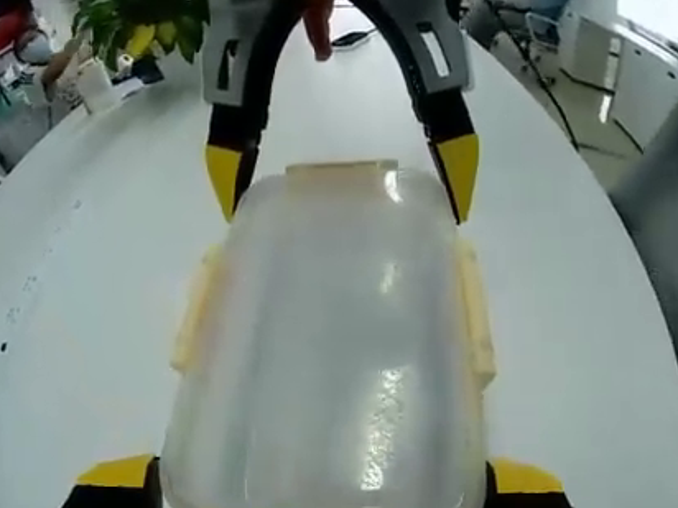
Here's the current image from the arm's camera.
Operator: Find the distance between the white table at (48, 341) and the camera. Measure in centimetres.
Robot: ~21.8 cm.
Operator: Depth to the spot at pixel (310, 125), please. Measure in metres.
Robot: ~0.376 m.
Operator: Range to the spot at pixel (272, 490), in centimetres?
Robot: ~8.6 cm.
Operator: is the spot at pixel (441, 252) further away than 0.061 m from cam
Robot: Yep.
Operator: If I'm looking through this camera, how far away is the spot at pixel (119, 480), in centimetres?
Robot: ~7.0 cm.
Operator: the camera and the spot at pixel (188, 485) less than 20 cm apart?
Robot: Yep.
